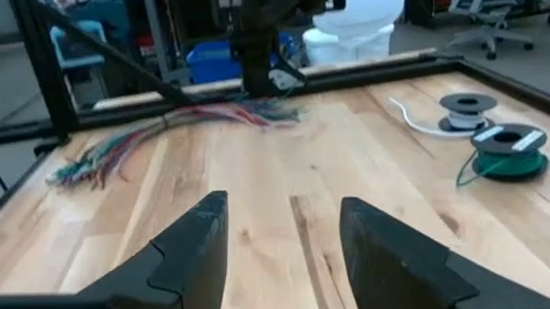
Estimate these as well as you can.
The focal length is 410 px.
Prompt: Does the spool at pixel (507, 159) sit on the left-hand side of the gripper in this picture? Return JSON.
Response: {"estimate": false}

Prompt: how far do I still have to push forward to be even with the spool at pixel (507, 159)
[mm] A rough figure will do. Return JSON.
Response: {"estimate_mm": 273}

